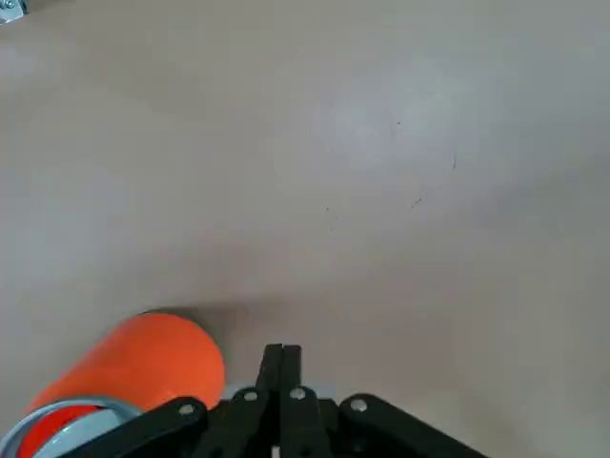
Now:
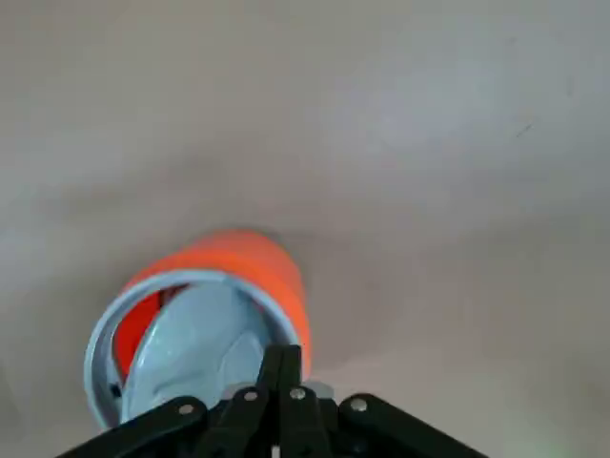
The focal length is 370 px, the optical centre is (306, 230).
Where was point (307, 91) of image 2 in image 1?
[207, 189]
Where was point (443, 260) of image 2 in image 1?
[345, 327]
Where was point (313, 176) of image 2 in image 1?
[219, 263]
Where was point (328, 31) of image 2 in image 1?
[221, 134]
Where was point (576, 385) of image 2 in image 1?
[476, 425]
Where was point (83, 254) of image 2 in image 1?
[16, 348]
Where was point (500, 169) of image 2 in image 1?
[390, 244]
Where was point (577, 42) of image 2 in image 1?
[449, 127]
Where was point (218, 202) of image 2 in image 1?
[136, 293]
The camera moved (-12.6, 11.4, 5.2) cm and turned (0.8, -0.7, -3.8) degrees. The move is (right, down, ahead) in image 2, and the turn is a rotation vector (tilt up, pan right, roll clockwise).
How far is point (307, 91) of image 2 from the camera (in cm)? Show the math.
Same point in image 1: (207, 189)
Lens distortion: small
With the camera's turn undone = (207, 189) rotated by (-0.8, 0.7, 3.8) degrees = (215, 188)
Shift in y = 188 - 91 = 97 px
Pixels from centre = 188 - 230 = -42 px
Depth = (focal length · move down - pixels from centre · move ahead) / shift = (370 · 11.4 - (-42) · 5.2) / 97 = (4218 - (-218.4)) / 97 = 4436.4 / 97 = 45.7 cm
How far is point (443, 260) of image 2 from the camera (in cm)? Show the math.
Same point in image 1: (345, 327)
Lens distortion: small
With the camera's turn undone = (345, 327) rotated by (-0.8, 0.7, 3.8) degrees = (343, 335)
Shift in x = 343 - 443 = -100 px
Pixels from centre = 343 - 306 = 37 px
Depth = (focal length · move right - pixels from centre · move ahead) / shift = (370 · (-12.6) - 37 · 5.2) / (-100) = (-4662 - 192.4) / (-100) = -4854.4 / (-100) = 48.5 cm
